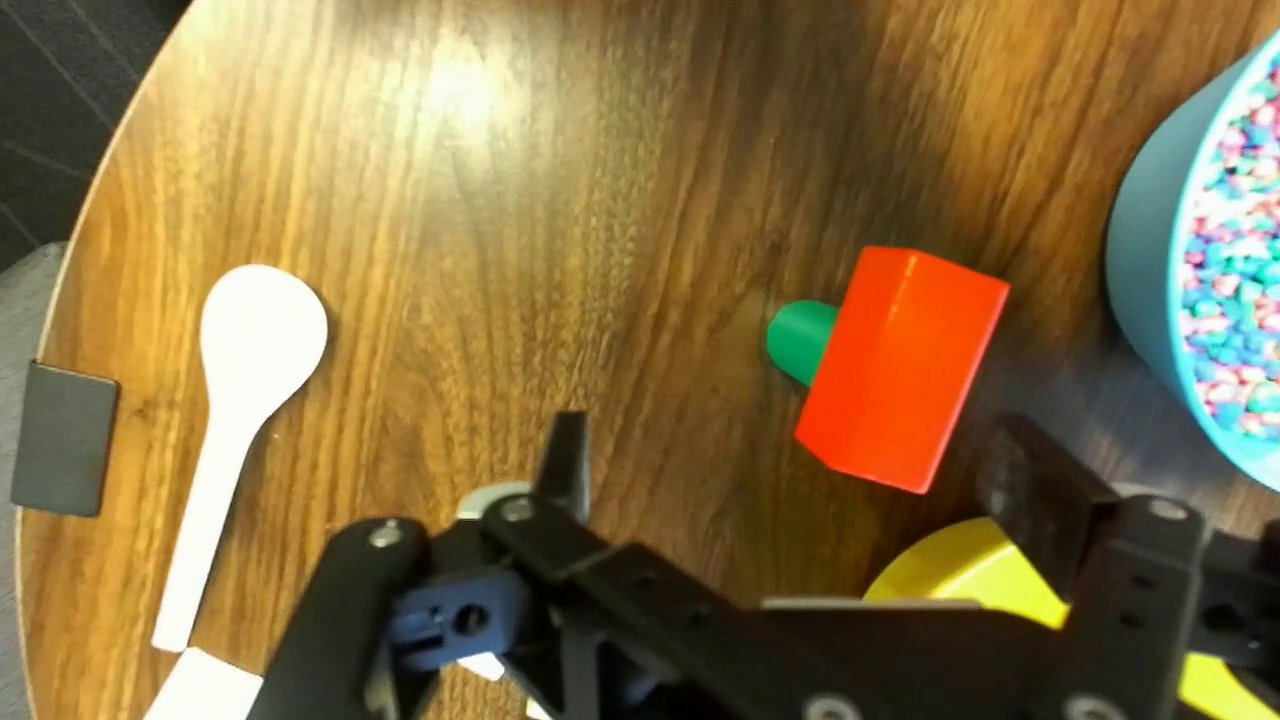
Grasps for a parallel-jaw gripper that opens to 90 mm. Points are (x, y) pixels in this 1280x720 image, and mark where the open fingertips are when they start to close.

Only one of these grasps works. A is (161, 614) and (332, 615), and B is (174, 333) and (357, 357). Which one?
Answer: B

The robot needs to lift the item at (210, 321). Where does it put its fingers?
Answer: [[175, 434], [290, 456]]

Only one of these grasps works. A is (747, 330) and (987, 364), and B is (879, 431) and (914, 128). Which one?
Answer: A

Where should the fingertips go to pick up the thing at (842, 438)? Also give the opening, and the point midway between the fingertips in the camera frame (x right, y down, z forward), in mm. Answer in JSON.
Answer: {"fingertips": [[827, 470], [920, 236]], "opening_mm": 75, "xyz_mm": [68, -2, 219]}

